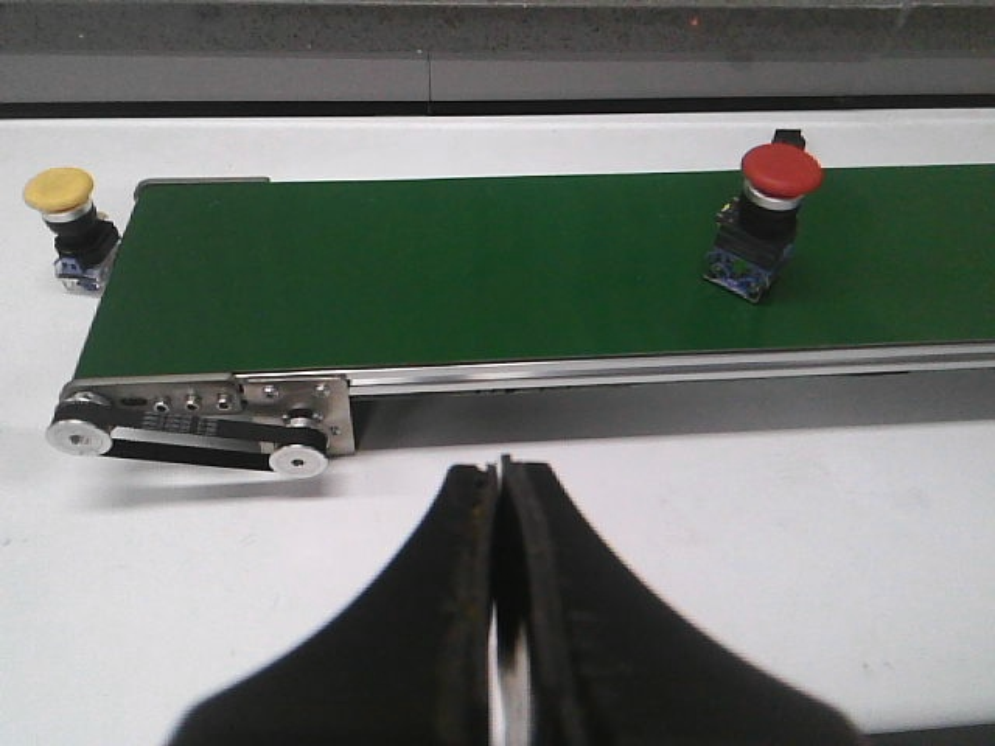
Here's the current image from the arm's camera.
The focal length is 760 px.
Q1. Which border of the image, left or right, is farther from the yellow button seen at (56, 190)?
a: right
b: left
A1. a: right

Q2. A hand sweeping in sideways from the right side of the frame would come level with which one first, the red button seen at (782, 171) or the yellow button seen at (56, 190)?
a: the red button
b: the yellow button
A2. a: the red button

